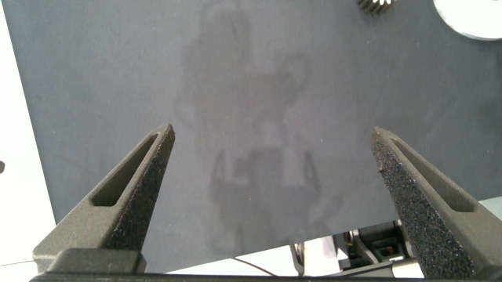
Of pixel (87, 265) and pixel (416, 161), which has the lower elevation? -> Pixel (416, 161) is lower.
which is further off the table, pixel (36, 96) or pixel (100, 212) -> It's pixel (100, 212).
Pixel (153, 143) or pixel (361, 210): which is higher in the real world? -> Pixel (153, 143) is higher.
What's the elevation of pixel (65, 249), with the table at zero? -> It's 0.255 meters up.
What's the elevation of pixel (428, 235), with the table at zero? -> Its height is 0.233 meters.
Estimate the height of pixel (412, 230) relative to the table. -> Its height is 0.225 meters.
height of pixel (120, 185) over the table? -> It's 0.230 meters up.
